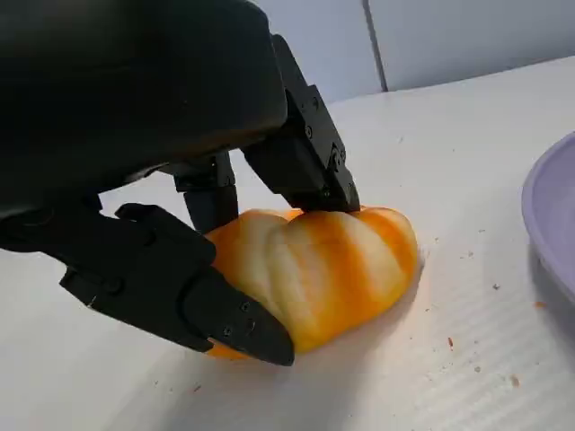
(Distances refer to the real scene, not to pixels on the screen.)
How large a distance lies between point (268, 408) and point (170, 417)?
0.140ft

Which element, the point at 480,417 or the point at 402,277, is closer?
the point at 480,417

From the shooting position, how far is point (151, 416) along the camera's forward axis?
0.145 meters

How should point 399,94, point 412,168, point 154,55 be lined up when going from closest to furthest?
point 154,55 → point 412,168 → point 399,94

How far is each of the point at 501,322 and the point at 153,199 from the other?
14.00 inches

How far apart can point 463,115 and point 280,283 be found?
0.241 metres

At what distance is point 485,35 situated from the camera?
351mm

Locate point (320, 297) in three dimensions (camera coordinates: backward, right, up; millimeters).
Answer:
(-133, 11, -30)

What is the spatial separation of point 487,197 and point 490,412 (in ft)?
0.400

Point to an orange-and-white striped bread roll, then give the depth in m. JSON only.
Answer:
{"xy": [314, 275], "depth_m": 0.134}

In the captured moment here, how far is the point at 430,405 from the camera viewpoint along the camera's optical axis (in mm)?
111

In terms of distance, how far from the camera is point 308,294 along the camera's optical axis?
0.433 feet

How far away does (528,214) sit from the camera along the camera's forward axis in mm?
127

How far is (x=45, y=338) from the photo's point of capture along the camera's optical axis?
0.734ft

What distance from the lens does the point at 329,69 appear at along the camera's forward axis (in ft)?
1.472

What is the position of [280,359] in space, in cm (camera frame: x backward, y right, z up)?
(-12.6, -0.4, -5.1)

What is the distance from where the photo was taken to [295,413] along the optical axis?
0.125m
